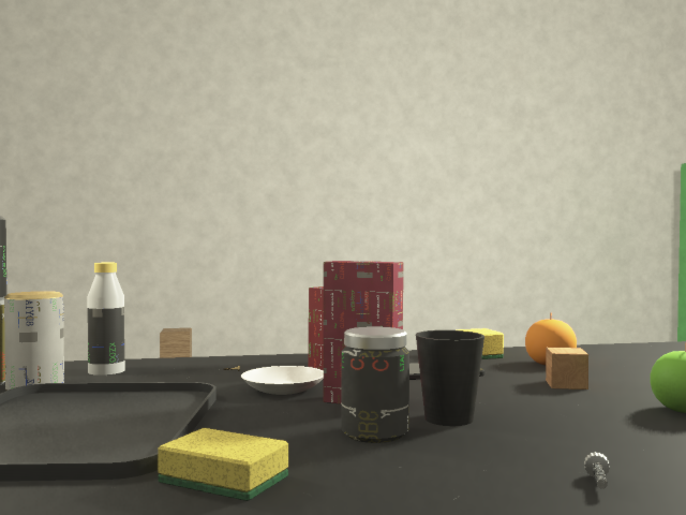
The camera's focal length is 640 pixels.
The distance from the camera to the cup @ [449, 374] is 65.0 centimetres.
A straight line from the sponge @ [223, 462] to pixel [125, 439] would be 17.5 centimetres long.
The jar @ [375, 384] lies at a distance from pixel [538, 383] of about 34.4 centimetres.
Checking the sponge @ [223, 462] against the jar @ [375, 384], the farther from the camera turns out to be the jar.
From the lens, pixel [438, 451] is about 58.2 centimetres away.
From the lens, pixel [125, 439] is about 61.5 centimetres away.
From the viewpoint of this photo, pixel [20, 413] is 70.7 centimetres away.
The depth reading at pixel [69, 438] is 62.0 centimetres.
